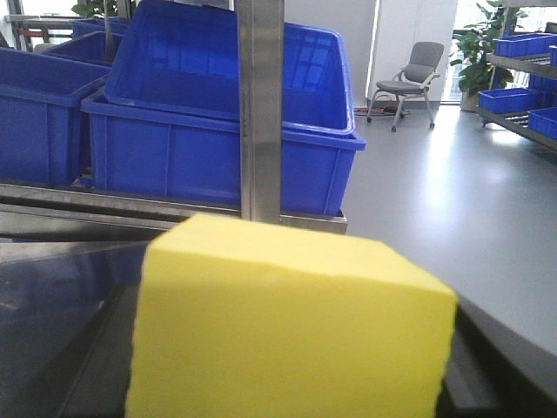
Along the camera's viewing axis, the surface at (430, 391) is 0.083 m out.
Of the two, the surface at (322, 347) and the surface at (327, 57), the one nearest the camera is the surface at (322, 347).
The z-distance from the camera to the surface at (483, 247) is 2.209 m.
